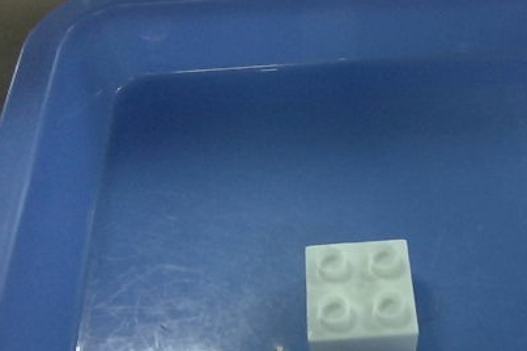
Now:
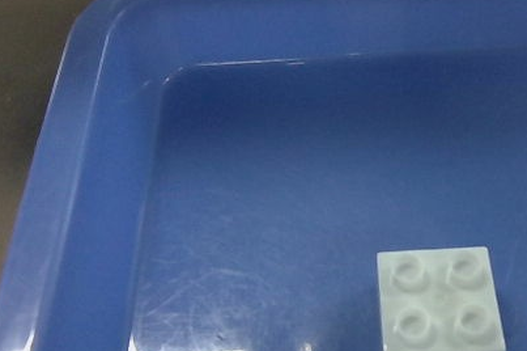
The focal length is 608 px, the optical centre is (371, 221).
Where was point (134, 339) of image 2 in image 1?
[82, 330]
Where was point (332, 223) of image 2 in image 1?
[271, 220]
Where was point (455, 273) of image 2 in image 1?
[375, 263]
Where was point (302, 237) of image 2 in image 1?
[242, 234]
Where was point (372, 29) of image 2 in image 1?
[312, 39]
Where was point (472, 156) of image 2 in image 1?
[404, 157]
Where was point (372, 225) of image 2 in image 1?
[308, 222]
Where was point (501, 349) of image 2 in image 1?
[415, 331]
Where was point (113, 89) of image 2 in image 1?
[64, 98]
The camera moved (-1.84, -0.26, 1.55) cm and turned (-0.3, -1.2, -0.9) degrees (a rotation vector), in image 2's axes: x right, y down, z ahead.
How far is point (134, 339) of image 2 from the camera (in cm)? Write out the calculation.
Same point in image 1: (82, 330)
Lens distortion: small
Without the rotation = (82, 330) rotated by (0.3, 1.2, 0.9) degrees = (96, 321)
Disparity in x = 96 - 134 = -38 px
Pixels from centre = 96 - 371 = -275 px
Depth = (focal length · move right - pixels from centre · move ahead) / disparity = (608 · (-1.84) - (-275) · 1.55) / (-38) = (-1118.72 - (-426.25)) / (-38) = -692.47 / (-38) = 18.2 cm
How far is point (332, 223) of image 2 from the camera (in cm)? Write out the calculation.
Same point in image 1: (271, 220)
Lens distortion: small
Without the rotation = (271, 220) rotated by (0.3, 1.2, 0.9) degrees = (284, 215)
Disparity in x = 284 - 332 = -48 px
Pixels from centre = 284 - 371 = -87 px
Depth = (focal length · move right - pixels from centre · move ahead) / disparity = (608 · (-1.84) - (-87) · 1.55) / (-48) = (-1118.72 - (-134.85)) / (-48) = -983.87 / (-48) = 20.5 cm
